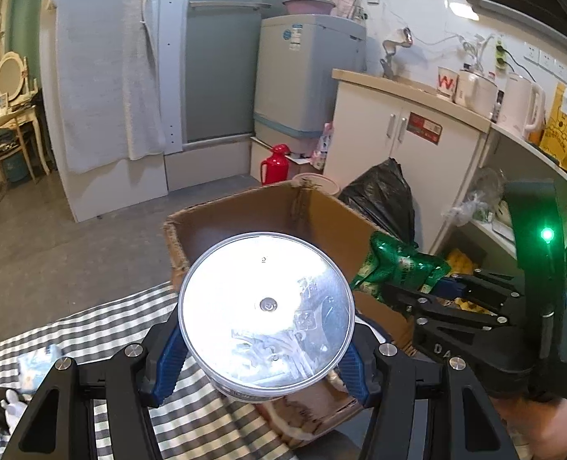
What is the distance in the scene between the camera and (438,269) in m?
0.191

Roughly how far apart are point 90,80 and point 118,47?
0.657ft

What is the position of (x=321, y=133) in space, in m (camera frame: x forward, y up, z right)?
(1.257, 0.501, 0.205)

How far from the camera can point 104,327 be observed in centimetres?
23.7

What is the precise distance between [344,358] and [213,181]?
1.620 meters

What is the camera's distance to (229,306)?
0.246 feet

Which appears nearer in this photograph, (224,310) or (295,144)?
(224,310)

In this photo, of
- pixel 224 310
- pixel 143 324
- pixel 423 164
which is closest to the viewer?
pixel 224 310

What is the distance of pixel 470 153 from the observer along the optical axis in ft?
2.228

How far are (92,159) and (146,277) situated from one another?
2.214 ft

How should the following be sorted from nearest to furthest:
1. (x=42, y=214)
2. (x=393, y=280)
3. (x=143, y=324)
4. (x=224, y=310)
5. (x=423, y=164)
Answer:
(x=224, y=310) → (x=393, y=280) → (x=143, y=324) → (x=423, y=164) → (x=42, y=214)

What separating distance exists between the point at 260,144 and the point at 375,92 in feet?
2.634

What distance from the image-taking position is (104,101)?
863 millimetres

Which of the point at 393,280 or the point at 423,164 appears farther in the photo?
the point at 423,164

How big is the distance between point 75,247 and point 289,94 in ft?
4.378

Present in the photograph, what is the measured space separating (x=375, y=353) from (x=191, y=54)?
1486 mm

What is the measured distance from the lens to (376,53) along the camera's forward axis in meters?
1.098

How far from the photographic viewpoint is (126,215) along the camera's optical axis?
1.211 metres

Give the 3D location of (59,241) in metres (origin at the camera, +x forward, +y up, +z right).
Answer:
(0.973, -0.056, -1.182)

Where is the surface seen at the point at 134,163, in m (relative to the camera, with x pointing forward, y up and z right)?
(1.171, 0.367, -0.788)

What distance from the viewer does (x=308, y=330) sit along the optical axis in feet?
0.256

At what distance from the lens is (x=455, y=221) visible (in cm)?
78.5
